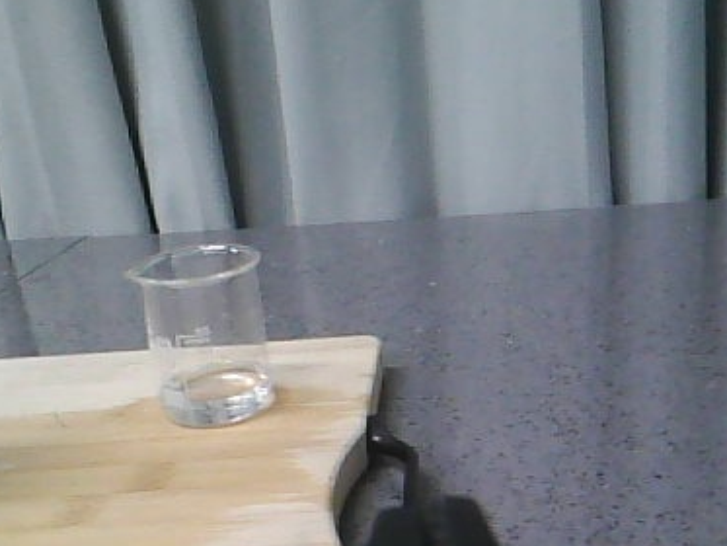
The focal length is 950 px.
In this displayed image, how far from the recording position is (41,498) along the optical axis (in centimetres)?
33.1

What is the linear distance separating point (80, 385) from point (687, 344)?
0.921ft

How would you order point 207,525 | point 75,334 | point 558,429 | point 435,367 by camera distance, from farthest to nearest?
point 75,334 > point 435,367 > point 558,429 > point 207,525

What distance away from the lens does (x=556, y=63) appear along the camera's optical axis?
702 millimetres

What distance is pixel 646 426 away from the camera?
1.212 feet

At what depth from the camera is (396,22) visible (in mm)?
728

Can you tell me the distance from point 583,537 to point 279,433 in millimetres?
121

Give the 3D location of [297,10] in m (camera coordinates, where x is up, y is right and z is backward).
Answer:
(0.192, -0.048, -0.719)

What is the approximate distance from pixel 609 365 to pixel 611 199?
0.328 metres

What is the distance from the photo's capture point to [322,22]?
723 mm

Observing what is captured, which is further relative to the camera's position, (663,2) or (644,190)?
(644,190)

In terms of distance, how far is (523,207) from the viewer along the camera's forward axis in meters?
0.745

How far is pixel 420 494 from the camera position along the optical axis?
0.337 metres

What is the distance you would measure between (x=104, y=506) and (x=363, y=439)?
93 mm

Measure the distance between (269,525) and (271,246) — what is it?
1.389 feet

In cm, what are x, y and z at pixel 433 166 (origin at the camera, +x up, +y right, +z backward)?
(8.5, 5.6, -76.2)

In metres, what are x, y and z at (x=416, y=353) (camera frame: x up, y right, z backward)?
(-0.040, 0.026, -0.472)

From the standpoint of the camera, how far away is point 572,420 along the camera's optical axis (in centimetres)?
38.2

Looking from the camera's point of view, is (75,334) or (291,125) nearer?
(75,334)

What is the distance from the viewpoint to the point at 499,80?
72.0 centimetres

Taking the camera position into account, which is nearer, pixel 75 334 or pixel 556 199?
pixel 75 334

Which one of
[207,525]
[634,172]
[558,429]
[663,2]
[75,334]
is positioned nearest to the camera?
[207,525]

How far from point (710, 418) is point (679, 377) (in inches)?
1.70
